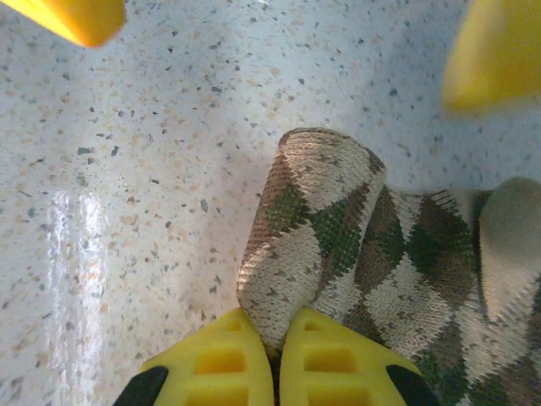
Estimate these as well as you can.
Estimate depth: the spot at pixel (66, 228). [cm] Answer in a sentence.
The spot at pixel (66, 228) sits 11 cm from the camera.
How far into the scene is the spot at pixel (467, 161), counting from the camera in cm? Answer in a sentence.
In camera coordinates, the spot at pixel (467, 161) has a depth of 14 cm.
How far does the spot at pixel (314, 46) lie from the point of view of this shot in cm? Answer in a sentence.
In this image, the depth of the spot at pixel (314, 46) is roughly 14 cm.
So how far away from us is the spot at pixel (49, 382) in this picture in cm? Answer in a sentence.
From where the picture was taken, the spot at pixel (49, 382) is about 10 cm away.
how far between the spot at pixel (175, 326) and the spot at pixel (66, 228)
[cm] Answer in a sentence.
Taking depth into account, the spot at pixel (175, 326) and the spot at pixel (66, 228) are 5 cm apart.
